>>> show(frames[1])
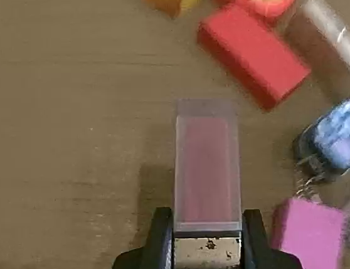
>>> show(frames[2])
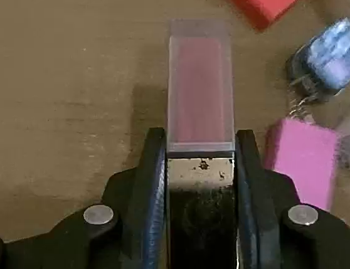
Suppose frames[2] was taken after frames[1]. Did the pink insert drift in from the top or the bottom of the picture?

the bottom

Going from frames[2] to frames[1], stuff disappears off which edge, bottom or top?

bottom

